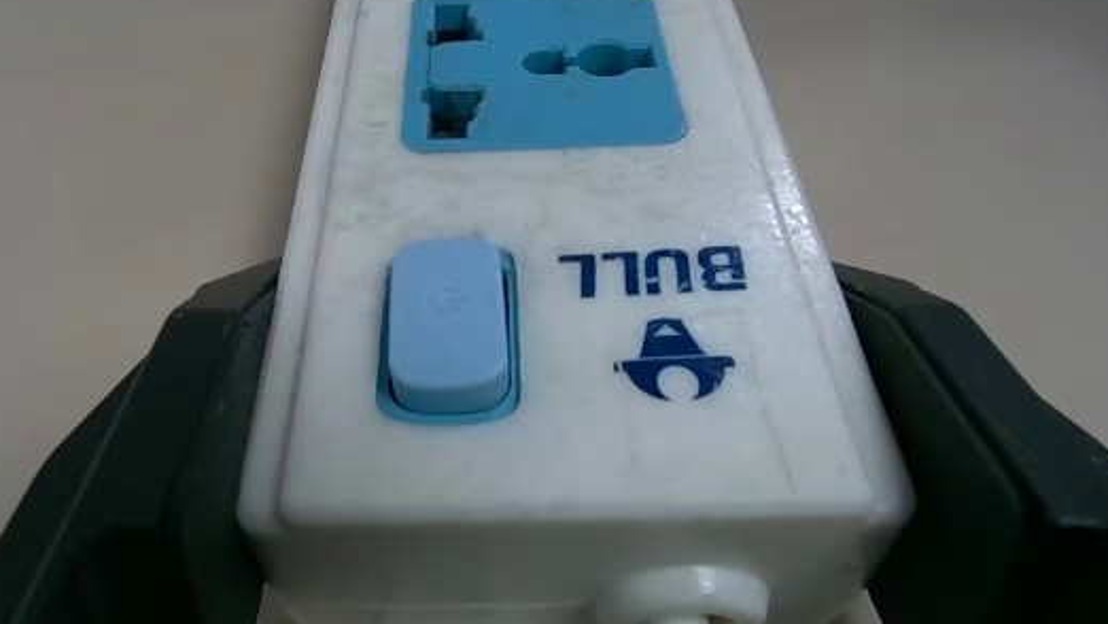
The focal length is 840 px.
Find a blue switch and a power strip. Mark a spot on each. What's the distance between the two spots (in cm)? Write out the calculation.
Blue switch: at (448, 349), depth: about 7.2 cm
Power strip: at (572, 408), depth: about 7.2 cm
Offset in the image plane: about 1.2 cm
Depth offset = 7.2 - 7.2 = 0.0 cm
Total distance = sqrt(offset in the image plane^2 + depth offset^2) = sqrt(1.2^2 + 0.0^2) = 1.2 cm
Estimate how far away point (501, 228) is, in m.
0.086
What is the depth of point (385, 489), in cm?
6.7
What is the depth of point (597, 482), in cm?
6.7
